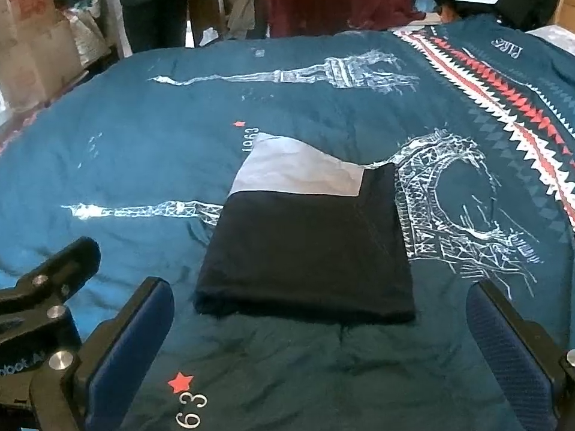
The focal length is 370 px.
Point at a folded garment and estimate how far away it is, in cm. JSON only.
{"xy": [312, 247], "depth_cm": 45.1}
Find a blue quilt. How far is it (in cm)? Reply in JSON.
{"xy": [443, 403], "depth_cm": 29.9}
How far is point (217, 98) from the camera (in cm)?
88.9
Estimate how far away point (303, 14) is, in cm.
153.9
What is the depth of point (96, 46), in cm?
178.4
